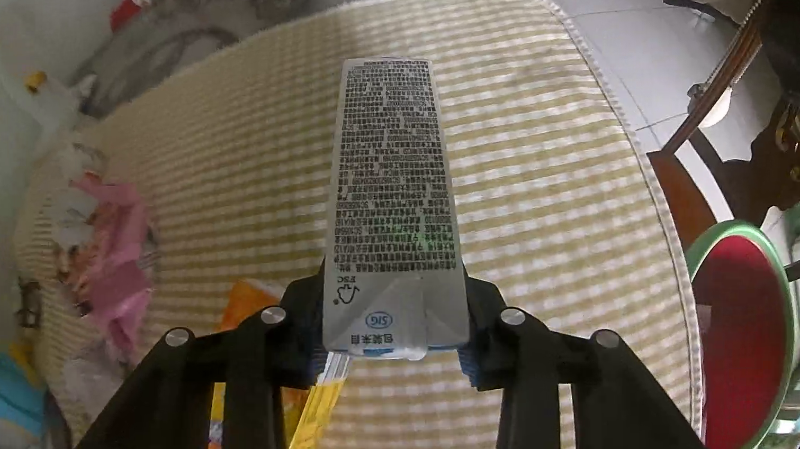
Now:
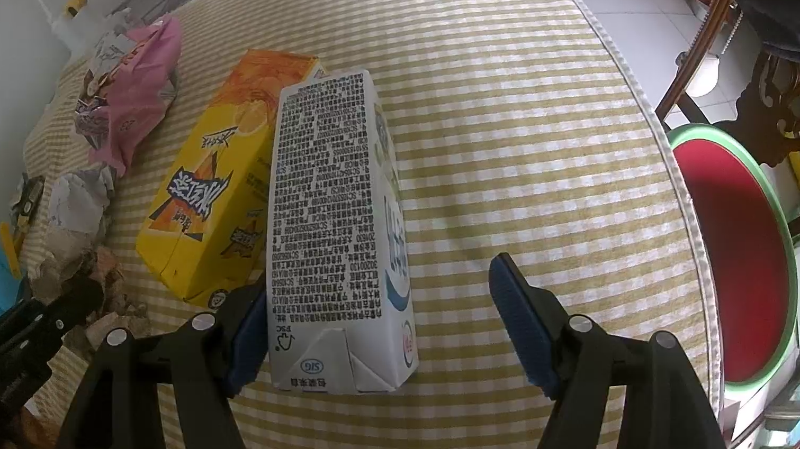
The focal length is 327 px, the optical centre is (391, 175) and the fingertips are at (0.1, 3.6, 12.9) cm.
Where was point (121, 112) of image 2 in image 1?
[109, 313]
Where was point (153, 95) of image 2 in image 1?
[135, 282]
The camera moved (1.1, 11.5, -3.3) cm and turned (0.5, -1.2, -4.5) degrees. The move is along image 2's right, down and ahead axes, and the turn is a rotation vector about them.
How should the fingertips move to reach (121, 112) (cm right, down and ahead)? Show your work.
Match in image 1: (109, 313)
Lens distortion: too large to triangulate
Depth by eye: about 16.6 cm
Right of the camera: about -18.8 cm
Down from the camera: about -4.4 cm
Offset = (right, down, depth) - fingertips = (-18.8, -4.4, 16.6) - (0.1, 3.6, 12.9) = (-18.9, -8.0, 3.7) cm
Between the fingers? no
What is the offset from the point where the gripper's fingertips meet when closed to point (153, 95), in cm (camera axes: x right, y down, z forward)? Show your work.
Match in image 1: (135, 282)
Lens distortion: too large to triangulate
Depth by eye: about 19.1 cm
Right of the camera: about -17.8 cm
Down from the camera: about -6.0 cm
Offset = (right, down, depth) - fingertips = (-17.8, -6.0, 19.1) - (0.1, 3.6, 12.9) = (-17.9, -9.6, 6.2) cm
Between the fingers? no
